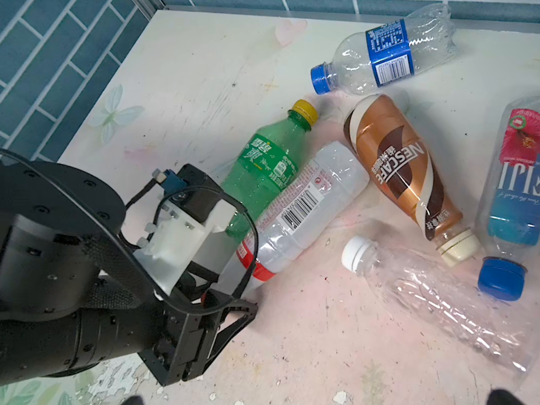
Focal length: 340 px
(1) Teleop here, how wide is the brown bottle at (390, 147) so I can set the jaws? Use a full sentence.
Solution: Side to side, the width of the brown bottle at (390, 147) is about 1.9 inches.
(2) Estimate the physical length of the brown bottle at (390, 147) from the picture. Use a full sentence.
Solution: In real life, the brown bottle at (390, 147) is about 6.4 inches long.
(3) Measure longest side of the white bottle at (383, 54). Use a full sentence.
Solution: In real life, the white bottle at (383, 54) is about 6.2 inches long.
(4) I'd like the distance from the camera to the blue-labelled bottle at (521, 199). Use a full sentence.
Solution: The photo places the blue-labelled bottle at (521, 199) at a depth of 10.3 inches.
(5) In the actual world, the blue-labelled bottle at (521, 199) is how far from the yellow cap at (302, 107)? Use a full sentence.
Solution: The straight-line distance between the blue-labelled bottle at (521, 199) and the yellow cap at (302, 107) is 9.1 inches.
